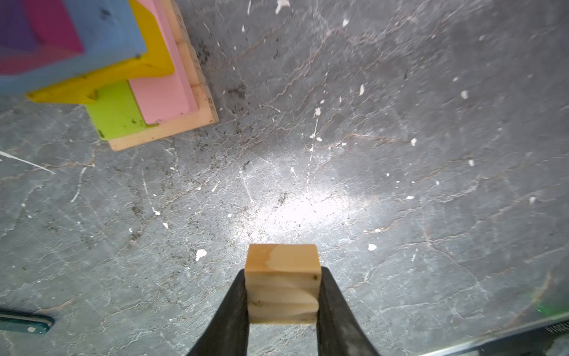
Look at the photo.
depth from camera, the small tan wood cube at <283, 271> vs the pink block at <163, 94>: closer
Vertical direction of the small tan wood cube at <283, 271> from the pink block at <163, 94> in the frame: down
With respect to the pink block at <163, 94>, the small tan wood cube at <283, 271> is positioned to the right in the frame.
